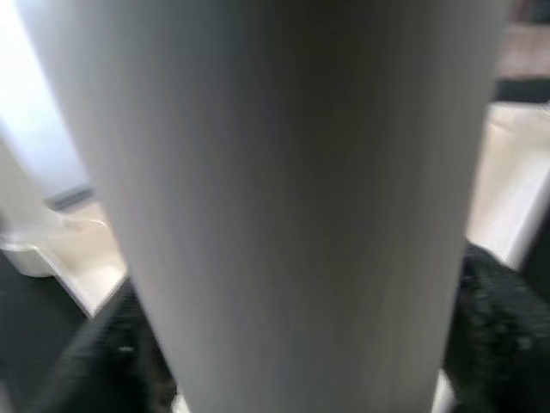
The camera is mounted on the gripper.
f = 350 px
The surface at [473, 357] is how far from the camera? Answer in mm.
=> 63 mm
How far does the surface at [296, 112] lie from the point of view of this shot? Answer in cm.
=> 4.2 cm
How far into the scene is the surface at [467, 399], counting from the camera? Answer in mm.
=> 64 mm
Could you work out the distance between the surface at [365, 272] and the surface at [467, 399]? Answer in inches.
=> 1.4 in
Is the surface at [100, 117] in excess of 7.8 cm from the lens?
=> No
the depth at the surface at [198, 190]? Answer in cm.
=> 4.8 cm
